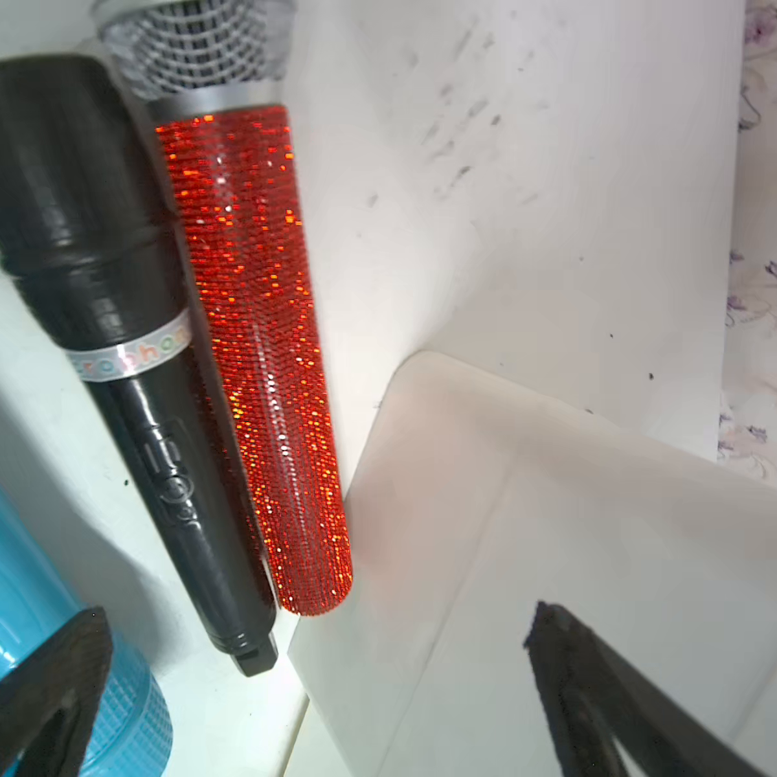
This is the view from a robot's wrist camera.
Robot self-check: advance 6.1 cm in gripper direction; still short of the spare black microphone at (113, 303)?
no
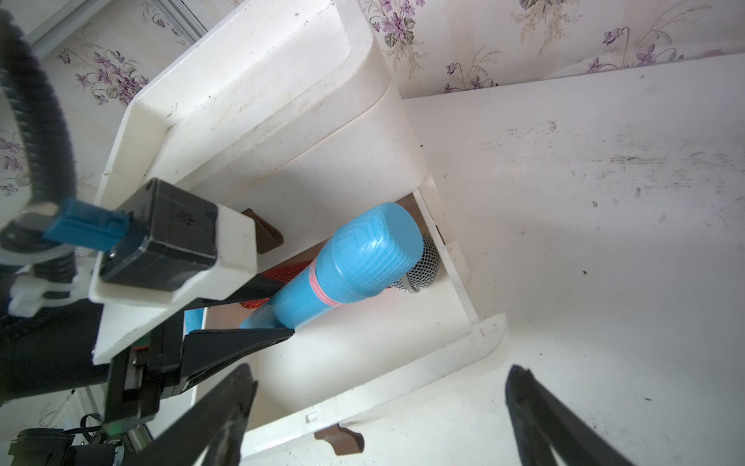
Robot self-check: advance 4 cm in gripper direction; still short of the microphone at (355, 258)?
yes
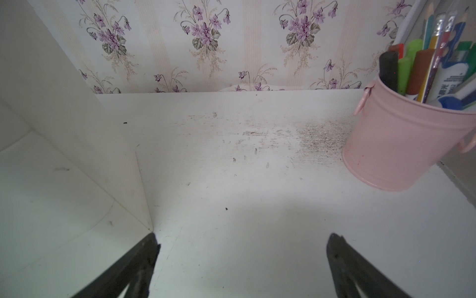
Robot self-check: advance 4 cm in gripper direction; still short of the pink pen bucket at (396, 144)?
yes
